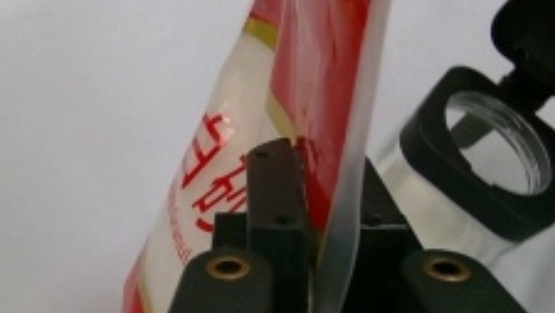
So how far away from us is the spot at (368, 240) in this picture? Reply in plain English.

In camera coordinates, the spot at (368, 240) has a depth of 8.2 cm.

Camera-to-spot at (109, 75) range? Reply in plain English.

From where the picture was taken, the spot at (109, 75) is about 28.5 cm away.

If I'm looking through this camera, how far away is the spot at (289, 193)? Reply in plain English.

The distance from the camera to the spot at (289, 193) is 9.1 cm.

